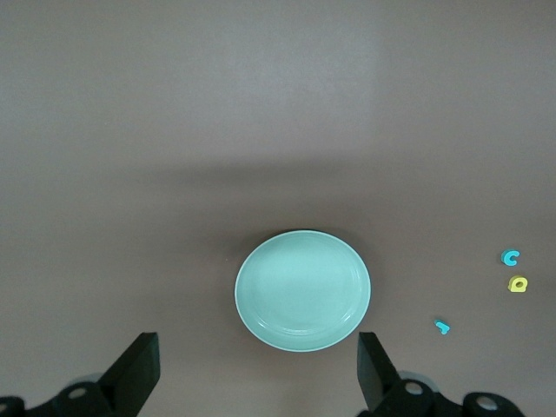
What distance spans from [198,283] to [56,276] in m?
0.213

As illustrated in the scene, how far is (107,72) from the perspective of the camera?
42.6cm

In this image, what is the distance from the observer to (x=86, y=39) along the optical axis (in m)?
0.415

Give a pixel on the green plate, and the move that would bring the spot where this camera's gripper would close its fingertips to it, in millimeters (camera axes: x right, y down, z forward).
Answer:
(302, 290), offset (44, 56, 346)

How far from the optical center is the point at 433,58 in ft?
1.403

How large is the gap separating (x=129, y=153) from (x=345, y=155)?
0.964 feet

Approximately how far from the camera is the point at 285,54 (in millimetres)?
424

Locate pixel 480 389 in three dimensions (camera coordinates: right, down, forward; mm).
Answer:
(345, 305, 574)

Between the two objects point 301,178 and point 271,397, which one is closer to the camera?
point 301,178

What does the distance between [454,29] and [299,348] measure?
487 millimetres

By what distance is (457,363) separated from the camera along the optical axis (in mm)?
558

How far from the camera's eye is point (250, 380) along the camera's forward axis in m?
0.560

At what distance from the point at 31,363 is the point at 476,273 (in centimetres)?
72.3

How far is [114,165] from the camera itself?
458 millimetres

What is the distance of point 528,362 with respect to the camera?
0.560 metres

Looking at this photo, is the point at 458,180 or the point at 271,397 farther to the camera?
the point at 271,397

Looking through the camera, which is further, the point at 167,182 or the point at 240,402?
the point at 240,402

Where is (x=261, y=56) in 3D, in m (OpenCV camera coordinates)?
(-0.024, -0.198, 0.424)
